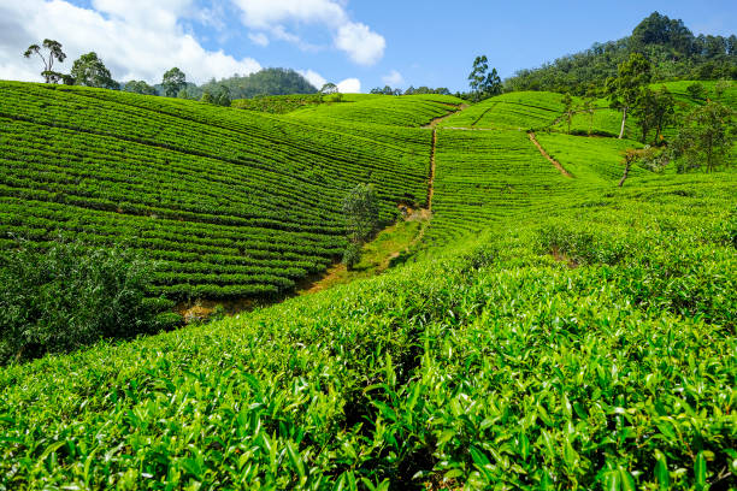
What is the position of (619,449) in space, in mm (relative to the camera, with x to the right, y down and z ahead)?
(1832, 1489, 2197)

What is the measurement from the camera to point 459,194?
43594 millimetres

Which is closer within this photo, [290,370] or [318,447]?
[318,447]

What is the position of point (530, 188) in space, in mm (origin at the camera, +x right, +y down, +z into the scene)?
(23480, -8292, 43656)

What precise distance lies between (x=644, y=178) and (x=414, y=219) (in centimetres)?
2836

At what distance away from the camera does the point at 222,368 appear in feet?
14.9

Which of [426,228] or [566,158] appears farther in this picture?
[566,158]

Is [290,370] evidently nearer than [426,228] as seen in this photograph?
Yes

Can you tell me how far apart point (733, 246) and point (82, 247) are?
30739 millimetres

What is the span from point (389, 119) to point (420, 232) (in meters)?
47.5

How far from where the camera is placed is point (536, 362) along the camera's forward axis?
3520 mm

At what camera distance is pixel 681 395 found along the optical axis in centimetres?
273

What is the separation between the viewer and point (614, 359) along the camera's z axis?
3248mm

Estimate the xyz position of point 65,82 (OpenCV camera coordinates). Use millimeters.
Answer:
(-72536, -39080, 72125)

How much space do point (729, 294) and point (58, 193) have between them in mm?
34428

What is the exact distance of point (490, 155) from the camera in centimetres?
5494

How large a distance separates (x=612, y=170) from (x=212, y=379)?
6046cm

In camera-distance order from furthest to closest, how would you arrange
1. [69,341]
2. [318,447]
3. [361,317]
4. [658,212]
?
[658,212] → [69,341] → [361,317] → [318,447]

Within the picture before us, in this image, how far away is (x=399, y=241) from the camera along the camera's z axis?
109 feet

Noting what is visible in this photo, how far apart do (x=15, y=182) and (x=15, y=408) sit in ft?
93.1

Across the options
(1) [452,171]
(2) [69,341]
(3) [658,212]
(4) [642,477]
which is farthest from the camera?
(1) [452,171]

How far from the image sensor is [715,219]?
1223 cm

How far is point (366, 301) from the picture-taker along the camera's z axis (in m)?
6.03
